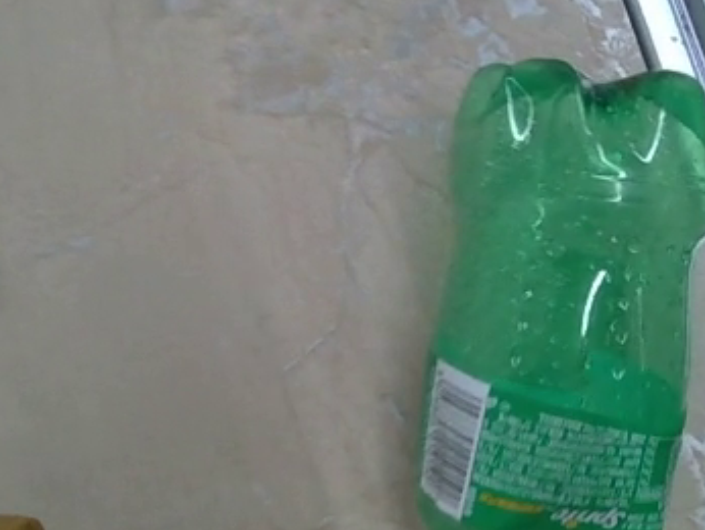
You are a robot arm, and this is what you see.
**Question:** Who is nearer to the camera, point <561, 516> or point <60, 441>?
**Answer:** Point <561, 516>.

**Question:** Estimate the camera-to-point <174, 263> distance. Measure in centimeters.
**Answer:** 24.5 cm.

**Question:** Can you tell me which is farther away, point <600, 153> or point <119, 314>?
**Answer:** Point <119, 314>.

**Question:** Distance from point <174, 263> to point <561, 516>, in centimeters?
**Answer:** 13.7 cm.

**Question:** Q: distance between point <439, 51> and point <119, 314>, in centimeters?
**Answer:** 12.5 cm.

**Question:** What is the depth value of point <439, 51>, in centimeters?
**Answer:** 23.2 cm.

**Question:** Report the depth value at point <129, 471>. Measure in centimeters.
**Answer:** 24.5 cm.

